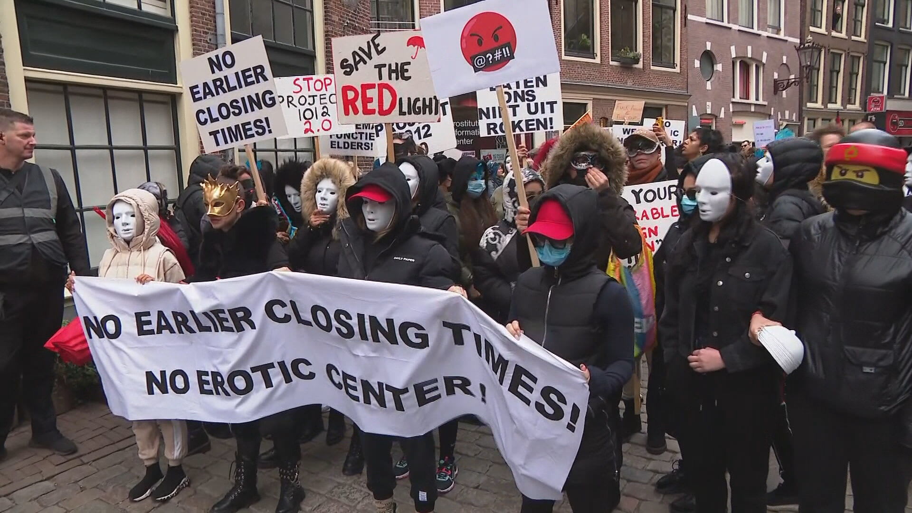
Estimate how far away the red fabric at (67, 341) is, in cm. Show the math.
Opposite edges: (44, 347), (80, 321)
Physical size: about 28.1 cm
Size in the image = sqrt((80 - 44)^2 + (347 - 321)^2) = 44 px
Focal length: about 600 px
Depth = focal length * physical size / size in the image = 600 * 28.1 / 44 = 383.2 cm
